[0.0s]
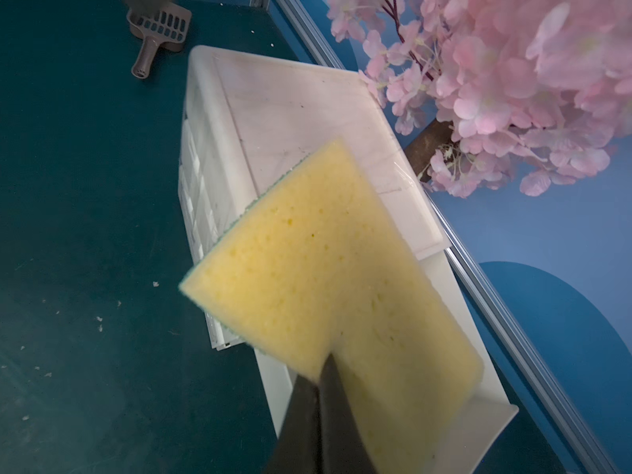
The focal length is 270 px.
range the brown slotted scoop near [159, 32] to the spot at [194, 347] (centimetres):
49.8
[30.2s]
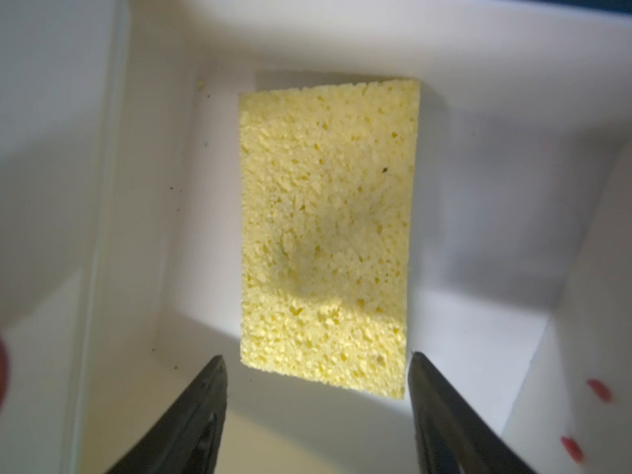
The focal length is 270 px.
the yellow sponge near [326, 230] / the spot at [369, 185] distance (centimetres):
2.4
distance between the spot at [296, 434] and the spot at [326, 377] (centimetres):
6.0
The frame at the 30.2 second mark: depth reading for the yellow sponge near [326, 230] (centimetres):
10.8
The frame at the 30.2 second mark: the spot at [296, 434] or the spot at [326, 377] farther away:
spot at [296, 434]
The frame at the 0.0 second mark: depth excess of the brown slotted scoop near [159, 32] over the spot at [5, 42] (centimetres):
10.3
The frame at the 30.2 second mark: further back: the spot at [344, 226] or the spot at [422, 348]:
spot at [422, 348]
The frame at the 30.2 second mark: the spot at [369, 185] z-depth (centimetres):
10.3
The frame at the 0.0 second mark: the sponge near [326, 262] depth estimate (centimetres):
10.0
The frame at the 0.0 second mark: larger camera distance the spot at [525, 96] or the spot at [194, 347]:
spot at [194, 347]
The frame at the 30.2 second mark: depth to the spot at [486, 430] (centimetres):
6.6
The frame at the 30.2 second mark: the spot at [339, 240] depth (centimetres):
10.8
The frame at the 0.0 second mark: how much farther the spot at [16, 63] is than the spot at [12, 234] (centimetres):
6.7
